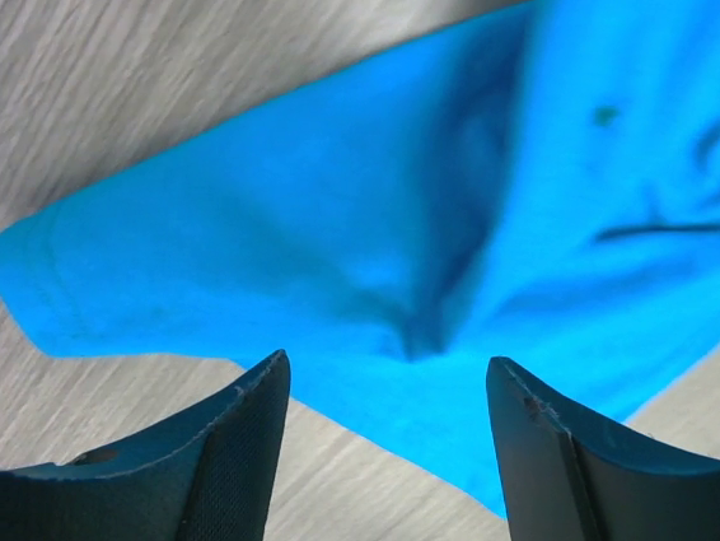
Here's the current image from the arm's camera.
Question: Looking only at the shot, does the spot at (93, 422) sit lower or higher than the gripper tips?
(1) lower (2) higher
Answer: 1

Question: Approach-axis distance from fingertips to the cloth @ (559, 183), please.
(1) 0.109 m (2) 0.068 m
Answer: 2

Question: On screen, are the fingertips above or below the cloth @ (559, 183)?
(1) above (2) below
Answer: 2

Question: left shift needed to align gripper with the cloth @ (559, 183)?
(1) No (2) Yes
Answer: 1

